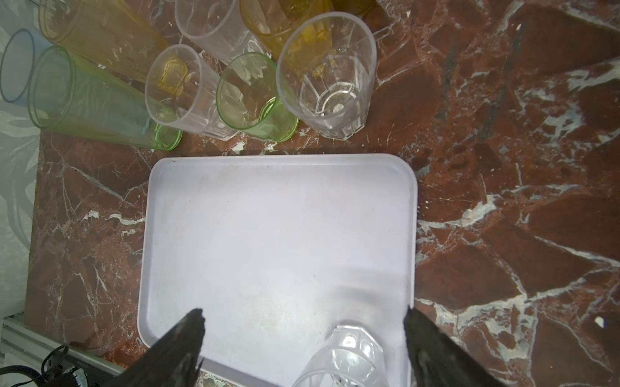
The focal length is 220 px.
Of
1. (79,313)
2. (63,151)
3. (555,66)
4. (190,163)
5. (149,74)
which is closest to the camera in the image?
(555,66)

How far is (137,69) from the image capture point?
0.964 ft

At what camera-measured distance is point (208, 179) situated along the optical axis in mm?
322

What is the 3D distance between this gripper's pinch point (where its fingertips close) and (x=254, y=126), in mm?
167

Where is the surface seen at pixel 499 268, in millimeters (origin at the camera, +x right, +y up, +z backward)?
(184, -64, -203)

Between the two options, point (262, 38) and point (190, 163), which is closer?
point (262, 38)

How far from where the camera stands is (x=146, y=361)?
0.067 metres

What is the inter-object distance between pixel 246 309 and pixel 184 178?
0.204 m

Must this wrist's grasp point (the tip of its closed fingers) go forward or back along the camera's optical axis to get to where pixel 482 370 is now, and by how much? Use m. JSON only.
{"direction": "back", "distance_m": 0.032}

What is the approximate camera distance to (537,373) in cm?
19.0

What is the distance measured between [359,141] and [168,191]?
30.0 centimetres

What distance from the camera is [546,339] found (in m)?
0.190

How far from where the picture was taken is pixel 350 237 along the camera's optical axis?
0.247 m

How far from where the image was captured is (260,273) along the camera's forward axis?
284 mm

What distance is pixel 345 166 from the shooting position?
25.4 centimetres

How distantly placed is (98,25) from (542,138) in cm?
45.7

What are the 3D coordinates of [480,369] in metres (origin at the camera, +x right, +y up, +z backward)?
(0.052, -0.048, -0.064)

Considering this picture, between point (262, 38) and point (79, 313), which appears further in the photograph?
point (79, 313)

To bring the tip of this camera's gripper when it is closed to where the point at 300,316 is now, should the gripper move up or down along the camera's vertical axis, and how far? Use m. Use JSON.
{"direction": "down", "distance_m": 0.085}

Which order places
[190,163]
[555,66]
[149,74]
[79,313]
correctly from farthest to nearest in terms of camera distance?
[79,313], [190,163], [149,74], [555,66]

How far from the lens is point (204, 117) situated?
24.6 cm

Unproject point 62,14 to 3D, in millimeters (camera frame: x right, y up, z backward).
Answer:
(-278, 195, -252)

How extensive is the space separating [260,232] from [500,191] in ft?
0.856

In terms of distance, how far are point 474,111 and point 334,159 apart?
14.5 cm

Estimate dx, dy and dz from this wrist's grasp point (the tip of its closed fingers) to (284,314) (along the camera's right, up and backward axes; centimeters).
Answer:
(-2.3, -8.7, -17.4)

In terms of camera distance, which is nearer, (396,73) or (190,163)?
(396,73)

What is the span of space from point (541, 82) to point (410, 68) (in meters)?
0.113
